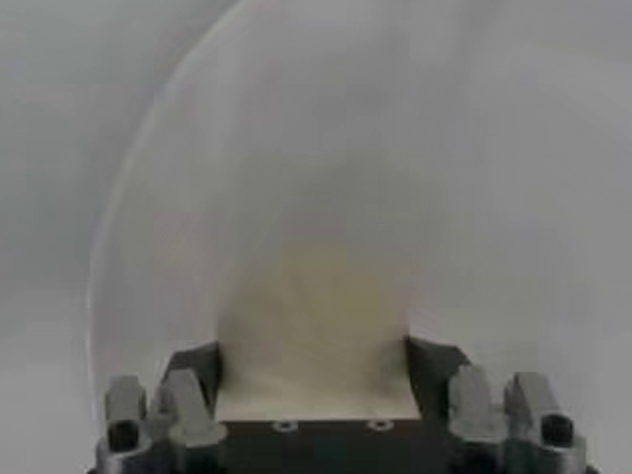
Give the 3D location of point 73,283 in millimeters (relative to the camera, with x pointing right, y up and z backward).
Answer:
(-90, -17, -241)

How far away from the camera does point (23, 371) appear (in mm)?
241

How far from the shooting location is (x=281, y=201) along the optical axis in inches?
9.75

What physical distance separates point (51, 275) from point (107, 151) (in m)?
0.050

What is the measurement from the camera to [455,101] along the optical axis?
0.257 meters

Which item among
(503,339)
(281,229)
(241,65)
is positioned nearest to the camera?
(241,65)

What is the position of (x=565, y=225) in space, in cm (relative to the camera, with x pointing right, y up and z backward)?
(10.2, 0.5, -27.5)

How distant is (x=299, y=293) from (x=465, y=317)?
0.233ft

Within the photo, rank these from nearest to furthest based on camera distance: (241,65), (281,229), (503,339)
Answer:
(241,65) < (281,229) < (503,339)

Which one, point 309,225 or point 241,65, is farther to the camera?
point 309,225

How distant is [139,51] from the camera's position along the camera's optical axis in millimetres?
237

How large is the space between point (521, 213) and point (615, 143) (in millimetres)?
49

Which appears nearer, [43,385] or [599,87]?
[43,385]

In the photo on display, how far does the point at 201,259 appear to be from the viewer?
23.9cm

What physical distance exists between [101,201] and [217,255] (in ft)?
0.155

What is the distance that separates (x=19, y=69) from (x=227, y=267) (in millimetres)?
104

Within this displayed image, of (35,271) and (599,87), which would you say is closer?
(35,271)

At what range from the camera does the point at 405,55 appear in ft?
0.811

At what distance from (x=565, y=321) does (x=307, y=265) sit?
0.372ft

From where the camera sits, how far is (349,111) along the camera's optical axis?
0.815 feet

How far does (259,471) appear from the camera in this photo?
14.8 cm

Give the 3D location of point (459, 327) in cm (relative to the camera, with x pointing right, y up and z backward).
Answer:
(5.7, -3.6, -27.2)

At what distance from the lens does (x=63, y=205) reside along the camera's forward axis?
237mm
